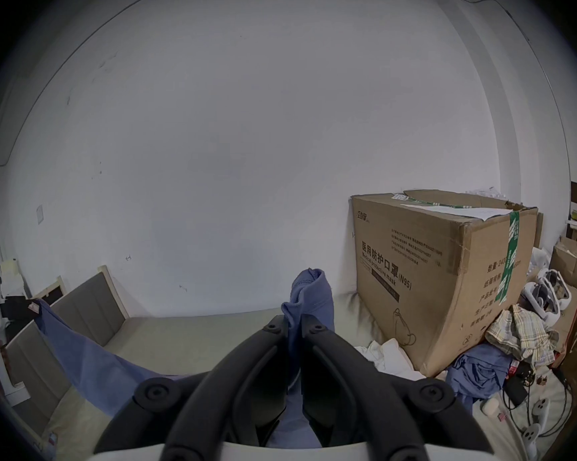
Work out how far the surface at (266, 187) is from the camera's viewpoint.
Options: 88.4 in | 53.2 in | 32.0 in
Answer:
32.0 in
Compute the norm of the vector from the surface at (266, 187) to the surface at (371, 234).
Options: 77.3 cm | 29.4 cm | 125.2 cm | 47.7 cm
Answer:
47.7 cm
